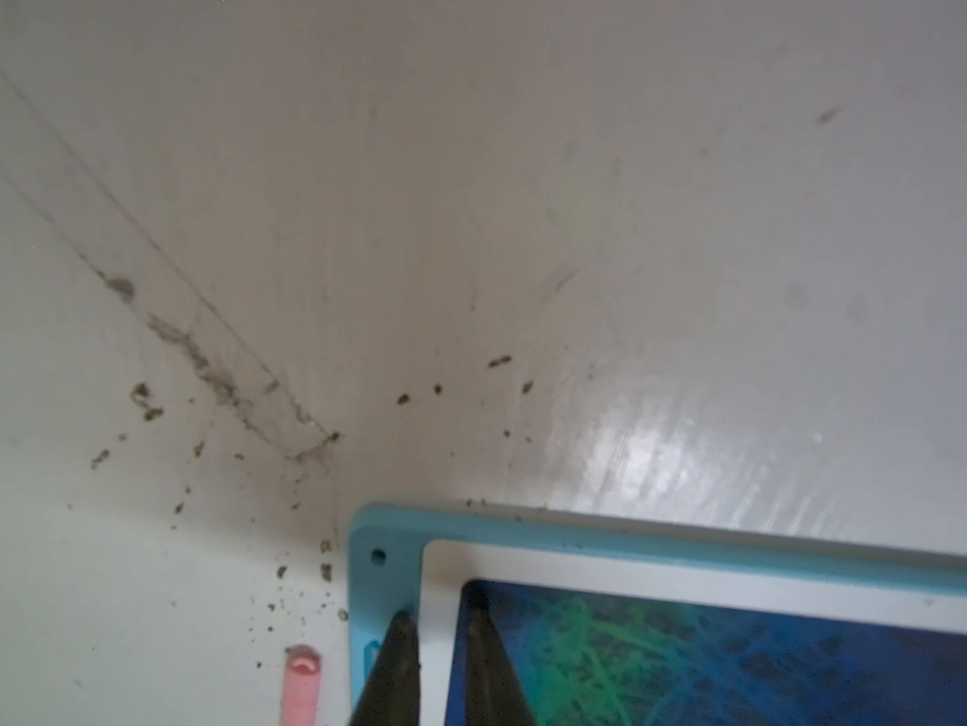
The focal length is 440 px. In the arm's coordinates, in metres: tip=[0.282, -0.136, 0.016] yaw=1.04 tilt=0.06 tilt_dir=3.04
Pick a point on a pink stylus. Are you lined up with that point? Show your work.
Pink stylus: at (299, 706)
Spot straight below the gripper: (444, 626)
Gap right in the picture ≈ -0.039 m
Gap up in the picture ≈ -0.036 m
Picture right, in the arm's axes = (cos(yaw), sin(yaw)) = (cos(1.04), sin(1.04)) = (0.506, 0.862)
Picture up, in the arm's axes = (-sin(yaw), cos(yaw)) = (-0.862, 0.506)
Move = gap right · picture right + gap up · picture up = -0.039 · (0.506, 0.862) + (-0.036) · (-0.862, 0.506) = (0.011, -0.052) m
Goal = tip + move = (0.282, -0.136) + (0.011, -0.052) = (0.293, -0.188) m
Length of the move = √(0.011² + (-0.052)²) = 0.053 m
Lined up (within 0.02 m)? 0.053 ≥ 0.02, so no
